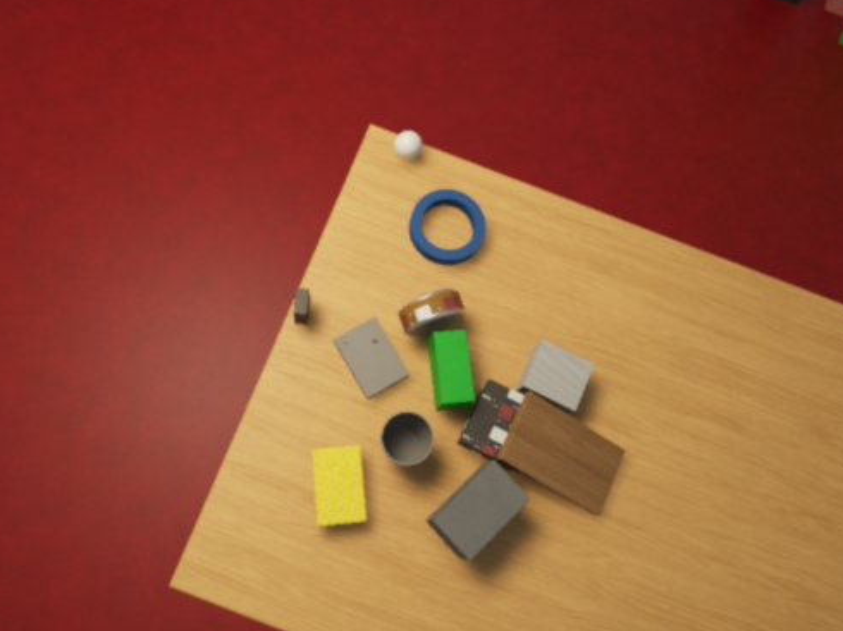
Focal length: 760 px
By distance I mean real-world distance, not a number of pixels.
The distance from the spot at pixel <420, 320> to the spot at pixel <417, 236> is 14.5 centimeters.
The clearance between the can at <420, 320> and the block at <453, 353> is 1.1 centimeters.
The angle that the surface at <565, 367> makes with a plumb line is 90 deg.
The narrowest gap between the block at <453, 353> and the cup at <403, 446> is 2.9 centimeters.
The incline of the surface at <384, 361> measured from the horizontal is 0 deg.
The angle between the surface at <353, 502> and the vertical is 90 deg.
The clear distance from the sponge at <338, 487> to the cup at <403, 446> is 2.6 centimeters.
